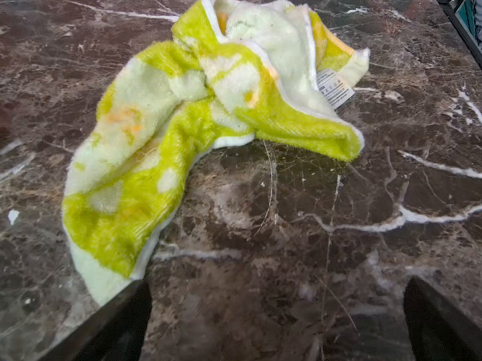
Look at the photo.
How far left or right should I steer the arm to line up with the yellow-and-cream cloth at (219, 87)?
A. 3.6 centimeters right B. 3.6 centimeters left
B. 3.6 centimeters left
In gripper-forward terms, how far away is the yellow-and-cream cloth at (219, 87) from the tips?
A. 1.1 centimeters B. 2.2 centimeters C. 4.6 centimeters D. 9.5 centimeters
D. 9.5 centimeters
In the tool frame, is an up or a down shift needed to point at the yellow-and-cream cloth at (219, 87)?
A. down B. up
B. up
